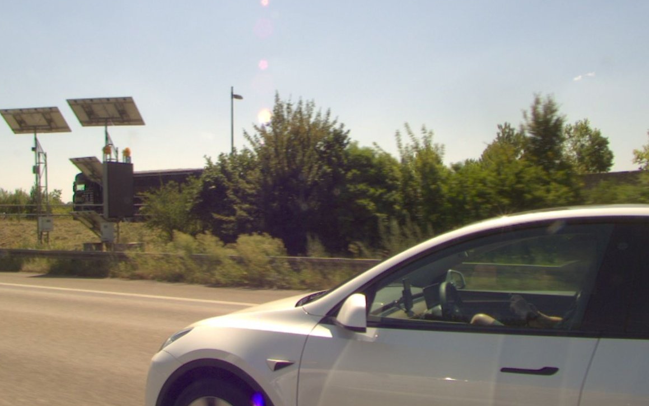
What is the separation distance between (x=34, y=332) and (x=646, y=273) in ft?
25.6

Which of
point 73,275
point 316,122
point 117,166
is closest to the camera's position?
point 73,275

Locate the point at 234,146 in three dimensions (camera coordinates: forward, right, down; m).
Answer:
(26.25, -4.37, -2.60)

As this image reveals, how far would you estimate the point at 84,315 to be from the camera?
30.7ft

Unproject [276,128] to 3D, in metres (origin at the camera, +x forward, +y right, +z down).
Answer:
(19.15, -1.71, -2.48)

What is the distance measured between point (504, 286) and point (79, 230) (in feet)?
90.2

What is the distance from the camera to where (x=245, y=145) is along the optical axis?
70.9 feet

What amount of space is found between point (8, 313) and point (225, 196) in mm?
11729

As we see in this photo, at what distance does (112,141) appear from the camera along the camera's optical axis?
20836 millimetres

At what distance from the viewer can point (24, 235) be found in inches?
1043

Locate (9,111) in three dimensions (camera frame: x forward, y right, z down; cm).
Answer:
(2237, -1358, -381)

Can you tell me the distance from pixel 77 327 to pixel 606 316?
742 centimetres

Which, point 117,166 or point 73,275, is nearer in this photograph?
point 73,275

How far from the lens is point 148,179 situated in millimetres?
32499

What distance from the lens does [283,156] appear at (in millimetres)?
18640

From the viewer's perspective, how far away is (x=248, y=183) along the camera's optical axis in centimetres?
2167

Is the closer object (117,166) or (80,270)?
(80,270)

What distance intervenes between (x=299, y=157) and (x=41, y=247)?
12165mm

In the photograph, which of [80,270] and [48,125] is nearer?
[80,270]

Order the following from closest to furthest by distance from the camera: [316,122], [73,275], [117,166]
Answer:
[73,275] < [117,166] < [316,122]

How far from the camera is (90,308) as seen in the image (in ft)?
33.5

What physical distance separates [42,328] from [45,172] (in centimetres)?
1722

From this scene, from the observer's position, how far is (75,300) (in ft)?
37.1
